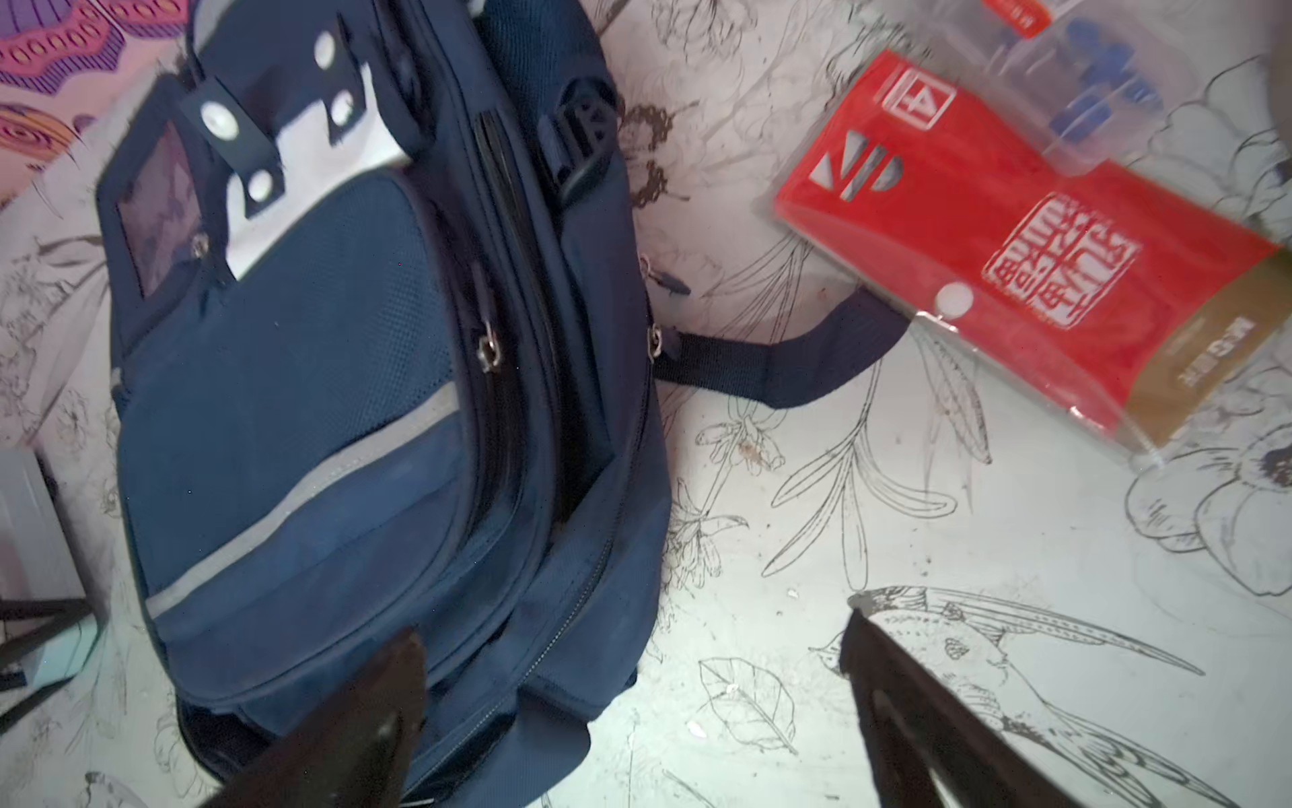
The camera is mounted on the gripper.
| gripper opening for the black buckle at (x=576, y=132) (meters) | 0.029 |
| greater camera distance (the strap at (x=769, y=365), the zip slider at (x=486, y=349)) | strap |
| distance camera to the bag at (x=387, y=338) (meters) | 0.169 |
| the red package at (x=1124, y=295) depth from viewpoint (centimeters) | 16.3 |
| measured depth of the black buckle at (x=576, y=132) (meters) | 0.184 |
